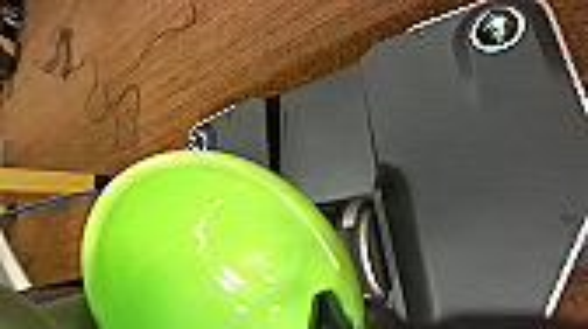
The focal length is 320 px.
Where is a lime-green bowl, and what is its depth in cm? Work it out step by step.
Position in the image: (218, 246)
Edges: (85, 239), (337, 239)
Apparent span = 337 - 85 = 252 px
Real span: about 11.1 cm
Depth = focal length * real span / apparent span = 320 * 11.1 / 252 = 14.1 cm
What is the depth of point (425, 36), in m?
0.443
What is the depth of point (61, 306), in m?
0.140
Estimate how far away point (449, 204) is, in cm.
38.8
